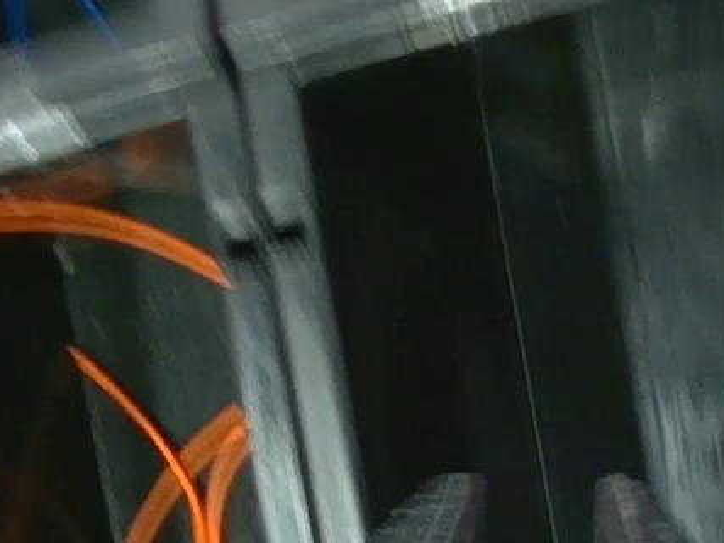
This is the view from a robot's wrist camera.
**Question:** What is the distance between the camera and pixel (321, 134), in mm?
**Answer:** 195 mm.

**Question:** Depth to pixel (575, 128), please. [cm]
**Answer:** 23.5 cm.

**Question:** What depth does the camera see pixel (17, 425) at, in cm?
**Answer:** 29.8 cm.

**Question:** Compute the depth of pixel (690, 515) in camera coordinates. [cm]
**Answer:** 22.2 cm.

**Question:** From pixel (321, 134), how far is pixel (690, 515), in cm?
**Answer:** 11.0 cm.

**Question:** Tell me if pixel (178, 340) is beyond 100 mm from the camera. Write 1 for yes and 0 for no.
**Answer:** 1

